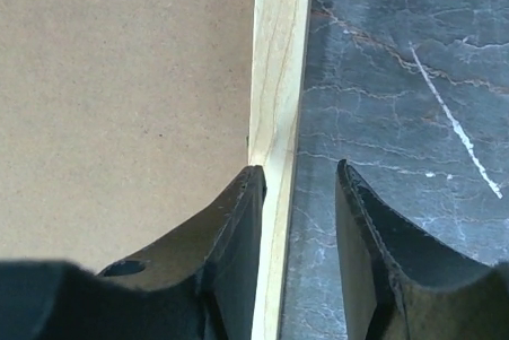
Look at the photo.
remaining end effector advance to the wood strip at (274, 16)?
0.032m
How far does the wood strip at (274, 16) sit to either side of the jaws?
left by 0.007m
